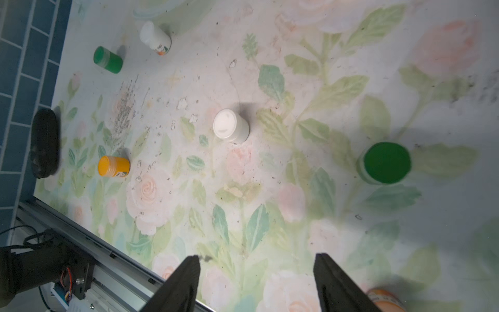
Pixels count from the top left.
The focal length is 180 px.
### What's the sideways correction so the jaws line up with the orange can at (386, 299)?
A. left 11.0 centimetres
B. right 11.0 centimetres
B

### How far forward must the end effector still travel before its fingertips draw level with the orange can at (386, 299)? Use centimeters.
2.0 centimetres

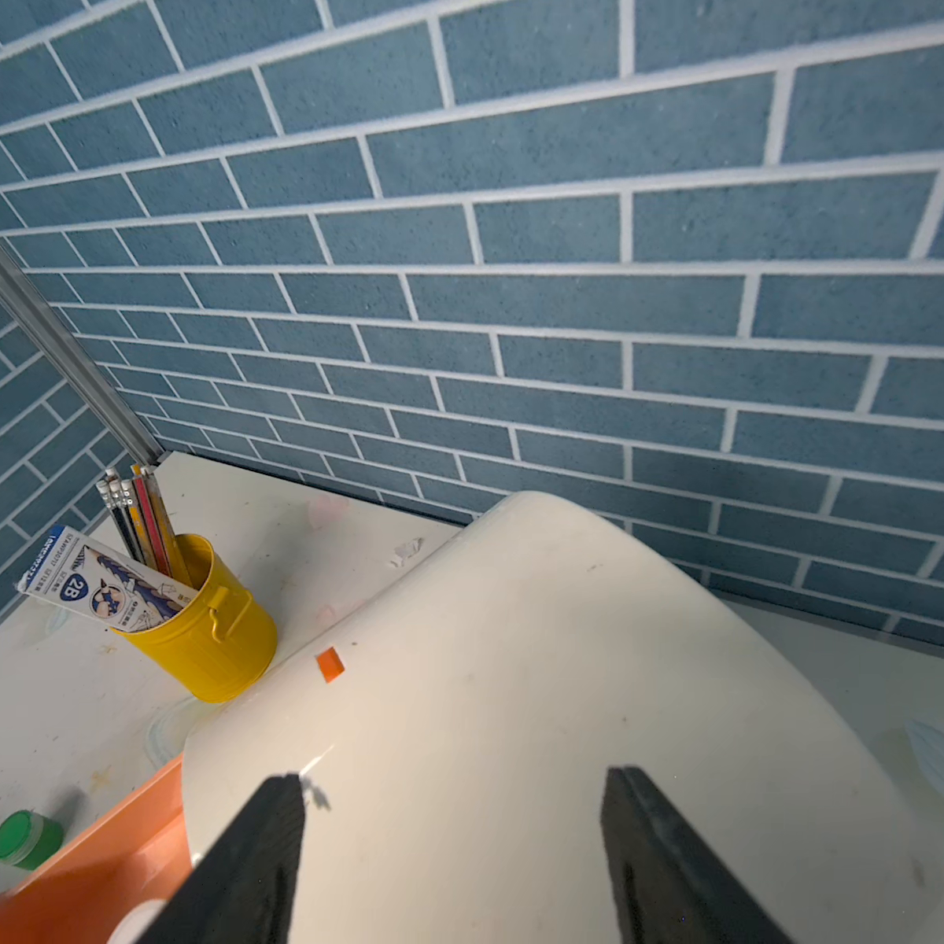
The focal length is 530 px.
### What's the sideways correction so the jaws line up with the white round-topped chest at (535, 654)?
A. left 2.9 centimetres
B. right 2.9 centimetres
B

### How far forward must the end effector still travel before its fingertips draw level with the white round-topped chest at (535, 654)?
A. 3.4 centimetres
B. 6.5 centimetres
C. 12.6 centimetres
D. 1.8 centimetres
B

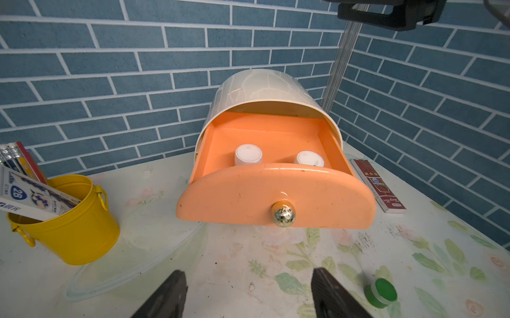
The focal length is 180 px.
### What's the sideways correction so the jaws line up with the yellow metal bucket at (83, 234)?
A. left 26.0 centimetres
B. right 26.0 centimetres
A

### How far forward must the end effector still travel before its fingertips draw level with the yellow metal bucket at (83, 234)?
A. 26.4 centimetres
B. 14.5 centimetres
B

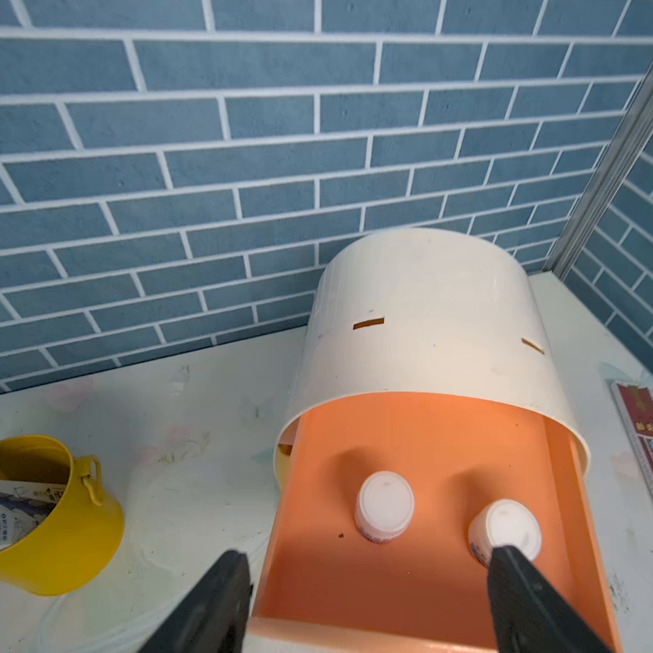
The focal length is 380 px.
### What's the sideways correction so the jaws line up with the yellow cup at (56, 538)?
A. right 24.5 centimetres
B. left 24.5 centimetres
B

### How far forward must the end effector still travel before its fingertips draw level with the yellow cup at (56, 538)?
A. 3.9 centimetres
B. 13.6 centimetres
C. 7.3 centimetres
B

